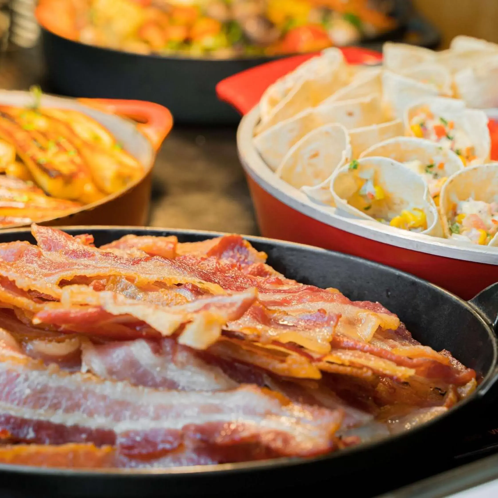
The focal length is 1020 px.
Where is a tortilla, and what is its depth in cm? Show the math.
Pixel: (313, 120)
Edge pixels: (256, 148), (380, 100)
Apparent size = √((380 - 256)² + (148 - 100)²) = 133 px
Real size ≈ 7.5 cm
Depth = focal length · real size / apparent size = 1020 · 7.5 / 133 = 57.5 cm
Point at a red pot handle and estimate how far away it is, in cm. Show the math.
Pixel: (271, 72)
Edge pixels: (218, 94), (378, 52)
Apparent size = √((378 - 218)² + (94 - 52)²) = 165 px
Real size ≈ 10.6 cm
Depth = focal length · real size / apparent size = 1020 · 10.6 / 165 = 65.5 cm
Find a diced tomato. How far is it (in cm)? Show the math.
Pixel: (305, 39)
Edge pixels: (279, 44), (329, 36)
Apparent size = √((329 - 279)² + (44 - 36)²) = 51 px
Real size ≈ 4.0 cm
Depth = focal length · real size / apparent size = 1020 · 4.0 / 51 = 80.0 cm
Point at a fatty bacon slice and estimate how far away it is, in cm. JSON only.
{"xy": [82, 410], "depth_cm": 39.5}
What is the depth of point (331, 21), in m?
0.865
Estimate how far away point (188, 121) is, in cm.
76.1
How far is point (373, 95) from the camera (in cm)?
59.5
